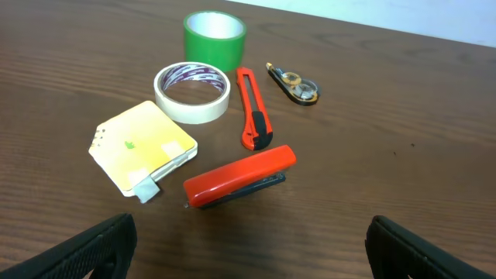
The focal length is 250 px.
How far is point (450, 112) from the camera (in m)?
0.393
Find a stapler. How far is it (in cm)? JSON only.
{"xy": [250, 174], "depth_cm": 23.7}
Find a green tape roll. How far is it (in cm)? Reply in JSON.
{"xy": [214, 29], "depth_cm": 36.8}
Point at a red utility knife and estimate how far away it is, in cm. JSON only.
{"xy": [257, 132], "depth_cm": 28.5}
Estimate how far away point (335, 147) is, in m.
0.311
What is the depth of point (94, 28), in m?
0.388
